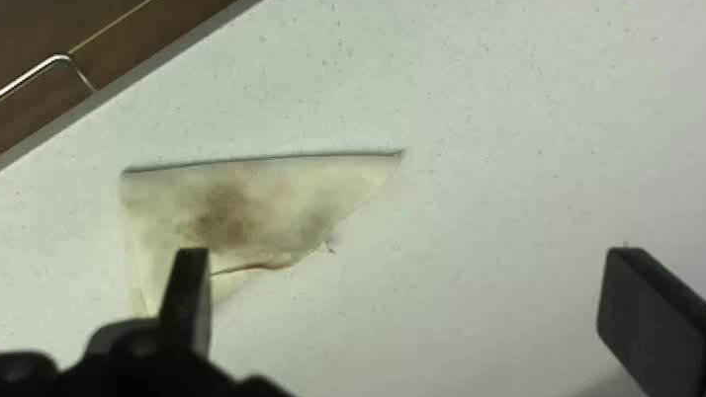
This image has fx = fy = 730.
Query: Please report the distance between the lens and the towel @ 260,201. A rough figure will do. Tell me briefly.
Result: 536mm or so.
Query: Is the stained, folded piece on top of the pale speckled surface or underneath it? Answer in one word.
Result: On
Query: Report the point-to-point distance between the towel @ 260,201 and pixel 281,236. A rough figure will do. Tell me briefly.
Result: approx 36mm
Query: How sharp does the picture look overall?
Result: Somewhat blurry and soft
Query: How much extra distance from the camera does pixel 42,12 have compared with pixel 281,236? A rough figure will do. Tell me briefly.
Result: Looks like 211mm.
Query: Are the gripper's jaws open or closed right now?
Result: The gripper is open, with its two jaws spread wide apart.
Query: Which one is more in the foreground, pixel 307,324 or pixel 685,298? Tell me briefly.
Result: pixel 685,298
